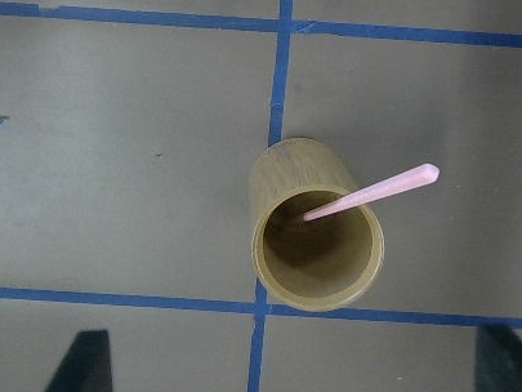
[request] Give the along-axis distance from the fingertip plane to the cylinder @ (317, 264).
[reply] 26.2 centimetres from the fingertips.
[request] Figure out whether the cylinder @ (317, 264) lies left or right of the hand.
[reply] Right, judging by the image.
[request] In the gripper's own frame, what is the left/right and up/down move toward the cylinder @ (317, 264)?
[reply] It's 3.9 centimetres to the right and 7.2 centimetres down.
